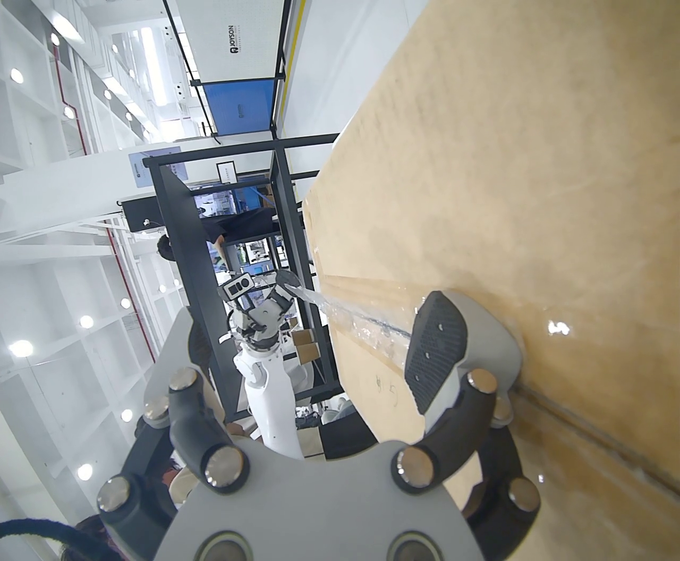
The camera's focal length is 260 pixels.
**Question:** Is the cardboard box located at 505,185 in front of the spot at 275,346, as seen from the camera? Write 1 for yes and 0 for no.
**Answer:** 1

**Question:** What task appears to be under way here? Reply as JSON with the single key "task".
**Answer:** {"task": "handling clear tape on a cardboard box"}

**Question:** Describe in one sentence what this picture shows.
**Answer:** A robot gripper's wrist camera looks past its two open fingers at a large brown cardboard surface with clear tape, with a white robot arm, a dark frame and a person in a bright white indoor space behind.

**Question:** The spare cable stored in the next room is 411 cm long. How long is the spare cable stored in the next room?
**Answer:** 411 cm

**Question:** The spot at 445,274 closer than the spot at 269,305? Write 1 for yes and 0 for no.
**Answer:** 1

